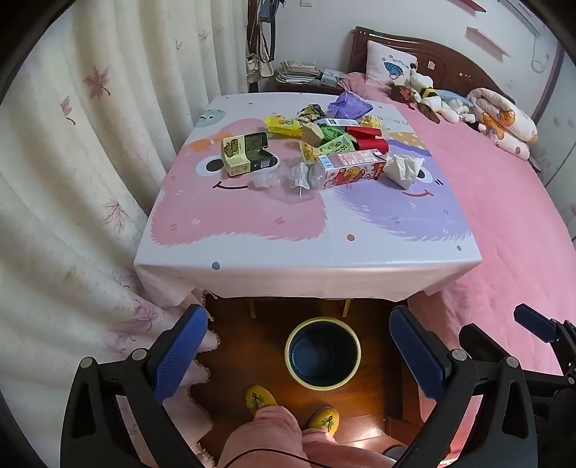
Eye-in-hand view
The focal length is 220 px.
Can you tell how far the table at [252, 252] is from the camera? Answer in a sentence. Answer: Its depth is about 316 mm.
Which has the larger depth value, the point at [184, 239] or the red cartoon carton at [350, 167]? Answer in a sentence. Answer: The red cartoon carton at [350, 167] is the more distant one.
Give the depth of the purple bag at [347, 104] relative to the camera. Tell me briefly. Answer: 520 mm from the camera.
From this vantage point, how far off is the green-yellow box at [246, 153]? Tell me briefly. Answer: Maybe 401 mm.
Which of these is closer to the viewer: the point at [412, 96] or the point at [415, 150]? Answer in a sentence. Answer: The point at [415, 150] sits closer.
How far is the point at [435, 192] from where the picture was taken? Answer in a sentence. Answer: It's 416 mm away.
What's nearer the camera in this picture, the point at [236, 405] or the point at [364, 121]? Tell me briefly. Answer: The point at [364, 121], I think.
